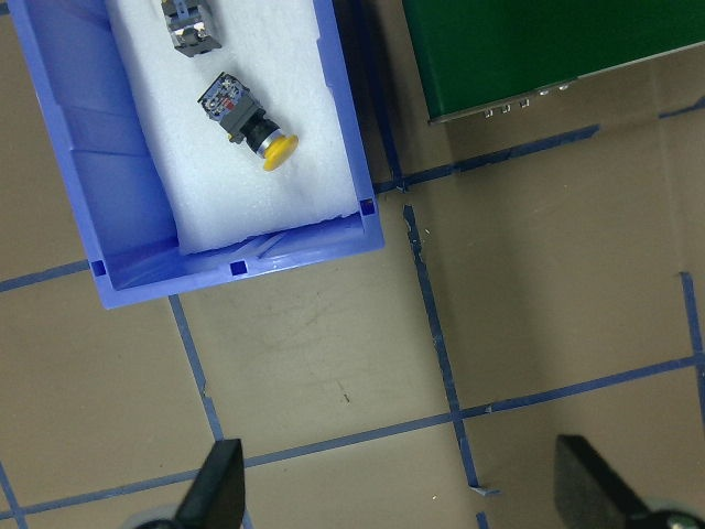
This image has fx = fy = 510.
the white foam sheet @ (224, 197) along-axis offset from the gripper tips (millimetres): 299
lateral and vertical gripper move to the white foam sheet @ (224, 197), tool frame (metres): 0.130 to the left; 0.085 up
